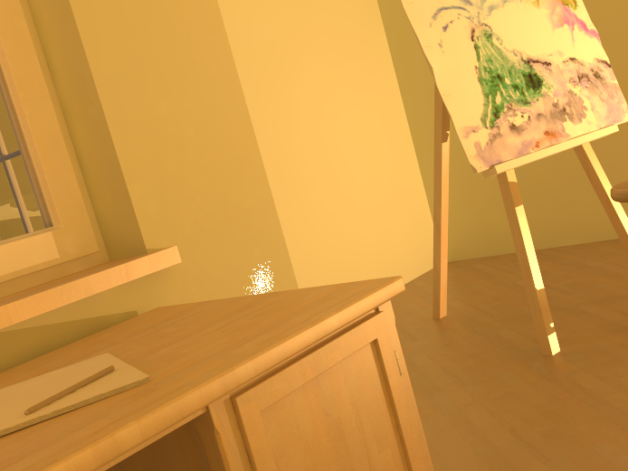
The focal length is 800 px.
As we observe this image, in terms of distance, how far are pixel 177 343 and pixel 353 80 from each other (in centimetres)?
384

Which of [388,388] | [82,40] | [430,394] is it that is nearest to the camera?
[388,388]

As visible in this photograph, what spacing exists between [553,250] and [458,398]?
232 centimetres

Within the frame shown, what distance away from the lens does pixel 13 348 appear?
1.59 meters

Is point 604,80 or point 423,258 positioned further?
point 423,258

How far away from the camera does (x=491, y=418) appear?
2.53 m

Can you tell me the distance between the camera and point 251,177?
2.16 meters

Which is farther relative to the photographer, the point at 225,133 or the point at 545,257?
the point at 545,257

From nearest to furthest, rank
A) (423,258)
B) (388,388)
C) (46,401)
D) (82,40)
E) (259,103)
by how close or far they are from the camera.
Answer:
(46,401)
(388,388)
(82,40)
(259,103)
(423,258)

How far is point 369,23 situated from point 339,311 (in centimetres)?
422

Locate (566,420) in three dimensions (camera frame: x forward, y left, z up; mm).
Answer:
(2343, -754, -553)

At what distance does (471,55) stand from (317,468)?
2213 millimetres

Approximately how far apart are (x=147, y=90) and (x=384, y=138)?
131 inches

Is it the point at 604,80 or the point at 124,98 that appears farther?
the point at 604,80

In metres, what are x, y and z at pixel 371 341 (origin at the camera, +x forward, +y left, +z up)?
(1.32, -0.10, -0.18)

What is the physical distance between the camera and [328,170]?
466cm

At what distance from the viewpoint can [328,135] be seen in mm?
4705

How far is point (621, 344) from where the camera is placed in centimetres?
286

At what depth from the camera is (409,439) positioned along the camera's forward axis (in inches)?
53.6

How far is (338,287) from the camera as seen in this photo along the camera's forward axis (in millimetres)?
1444

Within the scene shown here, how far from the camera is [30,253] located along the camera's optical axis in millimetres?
1785

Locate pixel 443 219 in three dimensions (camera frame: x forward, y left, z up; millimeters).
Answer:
(3784, -615, 77)

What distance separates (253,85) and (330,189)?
2.50 ft
